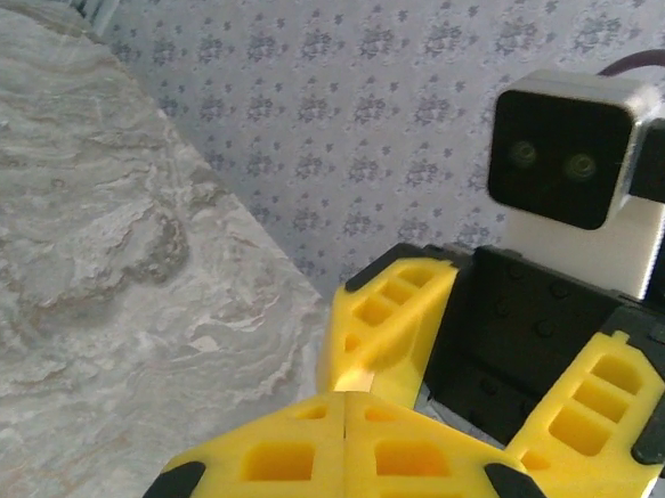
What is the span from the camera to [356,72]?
24.26 inches

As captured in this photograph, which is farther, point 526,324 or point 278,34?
point 278,34

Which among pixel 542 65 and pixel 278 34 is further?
pixel 278 34

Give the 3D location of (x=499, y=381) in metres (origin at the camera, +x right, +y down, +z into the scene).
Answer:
(0.063, 0.050, 0.167)

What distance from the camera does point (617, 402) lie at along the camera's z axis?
0.352 ft

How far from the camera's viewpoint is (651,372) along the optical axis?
11.3 centimetres

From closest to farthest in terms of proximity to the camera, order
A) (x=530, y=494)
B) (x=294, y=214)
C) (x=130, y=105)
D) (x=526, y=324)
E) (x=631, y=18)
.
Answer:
(x=530, y=494) → (x=526, y=324) → (x=631, y=18) → (x=130, y=105) → (x=294, y=214)

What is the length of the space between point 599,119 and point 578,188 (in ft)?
0.073

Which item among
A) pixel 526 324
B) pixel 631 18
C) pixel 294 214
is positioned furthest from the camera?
pixel 294 214

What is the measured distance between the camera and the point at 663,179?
0.127m

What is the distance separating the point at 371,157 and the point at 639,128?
54.0 centimetres

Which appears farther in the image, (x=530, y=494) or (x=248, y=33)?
(x=248, y=33)

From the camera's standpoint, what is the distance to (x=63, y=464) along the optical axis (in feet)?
1.137

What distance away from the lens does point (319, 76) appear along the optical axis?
63.7 centimetres

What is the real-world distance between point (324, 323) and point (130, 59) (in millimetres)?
536

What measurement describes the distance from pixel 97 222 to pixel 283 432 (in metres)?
0.488

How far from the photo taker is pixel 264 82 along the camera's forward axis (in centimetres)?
67.1

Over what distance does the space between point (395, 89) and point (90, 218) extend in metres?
0.411

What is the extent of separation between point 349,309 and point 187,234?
47.7 centimetres

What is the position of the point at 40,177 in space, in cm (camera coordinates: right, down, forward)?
(-30.7, -7.6, 47.0)

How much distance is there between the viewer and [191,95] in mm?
722

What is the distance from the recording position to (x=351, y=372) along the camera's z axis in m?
0.120

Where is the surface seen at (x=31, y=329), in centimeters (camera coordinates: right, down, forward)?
(-25.8, 7.0, 38.3)
